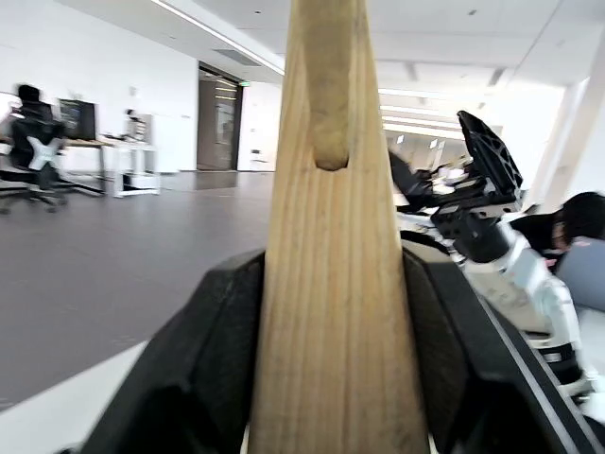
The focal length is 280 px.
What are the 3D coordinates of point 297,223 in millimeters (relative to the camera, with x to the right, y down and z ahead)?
(-6, -5, 85)

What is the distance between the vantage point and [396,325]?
74 mm

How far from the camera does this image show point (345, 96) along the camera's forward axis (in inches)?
3.00

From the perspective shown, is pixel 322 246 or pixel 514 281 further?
pixel 514 281

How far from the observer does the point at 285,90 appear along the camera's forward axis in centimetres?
10.3

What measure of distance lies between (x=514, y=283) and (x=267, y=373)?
1.082 feet

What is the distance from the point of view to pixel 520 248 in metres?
0.309

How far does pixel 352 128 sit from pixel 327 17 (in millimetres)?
35

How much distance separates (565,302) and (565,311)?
0.036 ft

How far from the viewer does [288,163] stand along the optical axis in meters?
0.093

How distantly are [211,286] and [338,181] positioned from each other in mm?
48

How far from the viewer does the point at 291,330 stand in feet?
0.246

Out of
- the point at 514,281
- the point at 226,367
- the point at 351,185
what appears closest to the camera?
the point at 226,367

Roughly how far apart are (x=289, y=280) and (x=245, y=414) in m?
0.034

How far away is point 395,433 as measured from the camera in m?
0.067

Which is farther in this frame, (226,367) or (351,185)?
(351,185)

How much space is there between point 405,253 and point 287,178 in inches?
1.69

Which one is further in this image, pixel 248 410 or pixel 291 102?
pixel 291 102

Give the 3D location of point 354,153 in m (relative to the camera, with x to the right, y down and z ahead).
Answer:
(0.012, -0.028, 0.091)

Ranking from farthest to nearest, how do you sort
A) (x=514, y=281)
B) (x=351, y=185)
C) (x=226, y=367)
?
(x=514, y=281) → (x=351, y=185) → (x=226, y=367)

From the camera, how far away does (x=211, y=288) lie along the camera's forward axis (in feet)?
0.215

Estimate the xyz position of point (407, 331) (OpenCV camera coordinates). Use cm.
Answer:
(2.3, 2.3, 7.3)

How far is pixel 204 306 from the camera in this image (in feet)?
0.201
